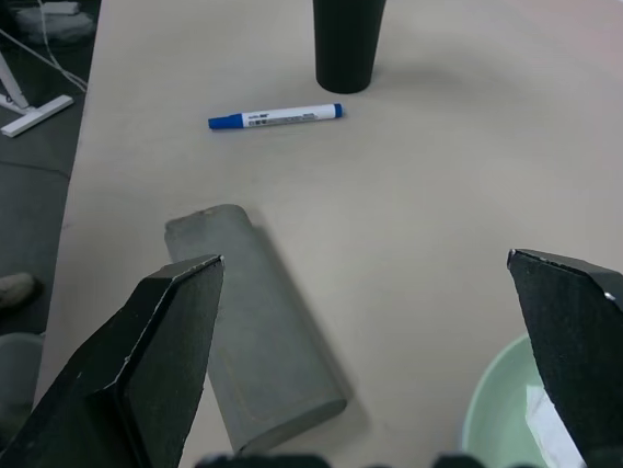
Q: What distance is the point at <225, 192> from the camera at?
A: 13.5in
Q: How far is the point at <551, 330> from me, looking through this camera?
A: 3.4in
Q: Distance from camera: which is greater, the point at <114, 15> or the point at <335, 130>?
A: the point at <114, 15>
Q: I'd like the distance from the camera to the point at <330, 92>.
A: 17.5in
